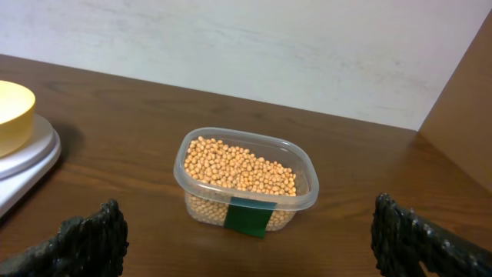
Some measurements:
<question>Given the white scale at (28, 162), is the pale yellow bowl at (18, 99) down or up from it in the picture?
Options: down | up</question>
<answer>up</answer>
<question>Does the pale yellow bowl at (18, 99) need moving right or left to be centred horizontally in the frame?
Options: right | left</question>
<answer>right</answer>
<question>Horizontally speaking, would a leftward step take the gripper toward the white scale at (28, 162)?
Options: No | Yes</question>
<answer>Yes</answer>
<question>If the gripper were moved 300 mm forward, would its fingertips pass beyond the white scale at (28, 162)?
Options: Yes | No</question>
<answer>Yes</answer>
